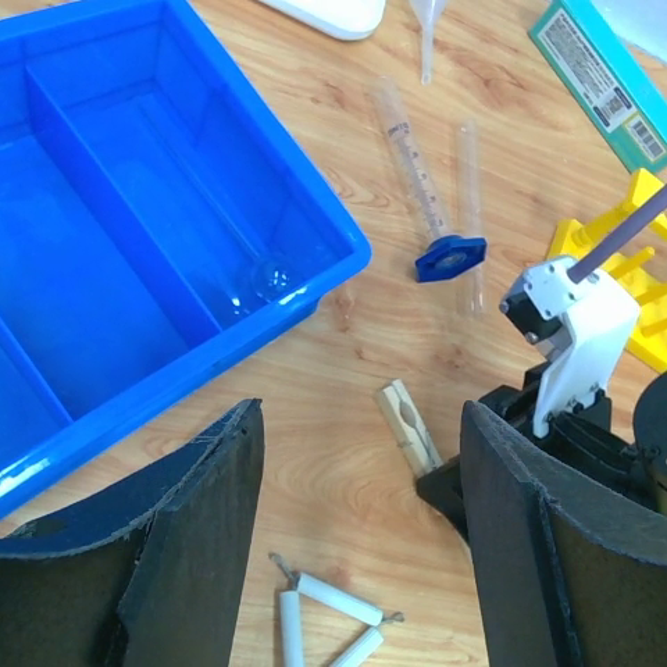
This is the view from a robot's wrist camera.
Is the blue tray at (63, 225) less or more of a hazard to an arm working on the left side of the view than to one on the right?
More
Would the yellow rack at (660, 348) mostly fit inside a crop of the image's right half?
Yes
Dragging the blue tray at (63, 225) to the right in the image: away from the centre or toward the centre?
Toward the centre
